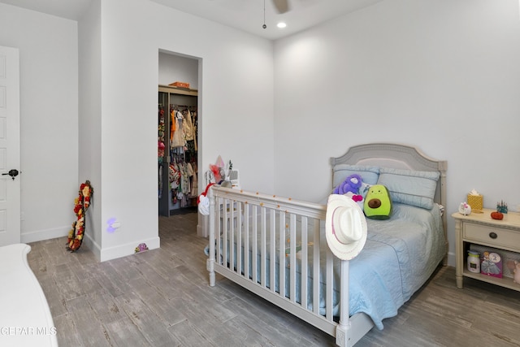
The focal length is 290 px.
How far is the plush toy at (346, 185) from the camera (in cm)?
312.3
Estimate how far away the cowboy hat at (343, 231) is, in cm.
150.1
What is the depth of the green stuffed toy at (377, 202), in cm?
276.4
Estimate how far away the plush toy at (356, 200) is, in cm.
288.8
